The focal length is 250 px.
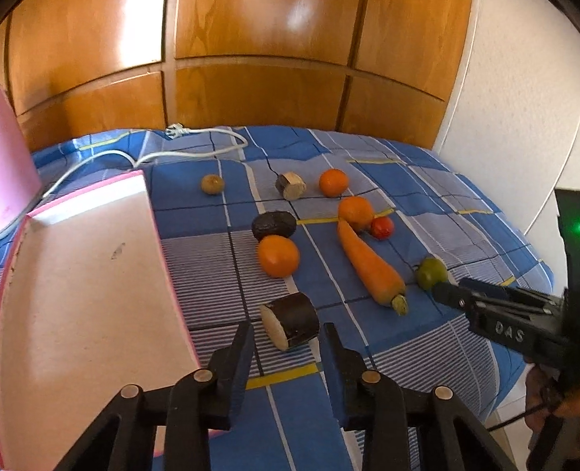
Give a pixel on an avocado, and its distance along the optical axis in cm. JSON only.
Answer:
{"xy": [273, 224], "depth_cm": 21.3}

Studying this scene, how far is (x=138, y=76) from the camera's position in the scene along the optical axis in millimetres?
332

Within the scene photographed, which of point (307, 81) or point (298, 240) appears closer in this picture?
point (298, 240)

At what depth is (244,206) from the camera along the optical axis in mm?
281

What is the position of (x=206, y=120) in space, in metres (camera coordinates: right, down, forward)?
(-0.169, -0.242, 0.451)

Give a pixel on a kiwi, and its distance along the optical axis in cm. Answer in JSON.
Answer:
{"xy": [212, 183], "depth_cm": 28.0}

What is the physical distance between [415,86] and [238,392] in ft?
2.43

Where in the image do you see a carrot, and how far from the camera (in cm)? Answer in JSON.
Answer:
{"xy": [369, 265], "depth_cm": 20.4}

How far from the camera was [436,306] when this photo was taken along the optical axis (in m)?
0.20

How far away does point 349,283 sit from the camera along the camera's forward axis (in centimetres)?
21.0

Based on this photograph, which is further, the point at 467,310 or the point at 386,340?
the point at 386,340

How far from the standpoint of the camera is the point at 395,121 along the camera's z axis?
0.59 metres

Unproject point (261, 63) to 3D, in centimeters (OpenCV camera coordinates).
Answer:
(-5.4, -34.9, 40.7)

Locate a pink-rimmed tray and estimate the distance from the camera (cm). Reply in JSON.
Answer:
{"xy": [86, 289], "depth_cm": 15.9}

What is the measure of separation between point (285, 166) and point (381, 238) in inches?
7.12

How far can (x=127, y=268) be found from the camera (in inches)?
7.25

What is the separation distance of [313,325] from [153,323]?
0.378ft

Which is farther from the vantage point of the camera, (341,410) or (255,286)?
(255,286)

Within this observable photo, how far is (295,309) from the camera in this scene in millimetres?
146

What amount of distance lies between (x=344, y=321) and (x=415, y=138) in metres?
0.69

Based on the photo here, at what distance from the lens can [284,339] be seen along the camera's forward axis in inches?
5.50

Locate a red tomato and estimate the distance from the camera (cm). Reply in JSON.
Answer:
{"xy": [381, 227], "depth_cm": 25.6}
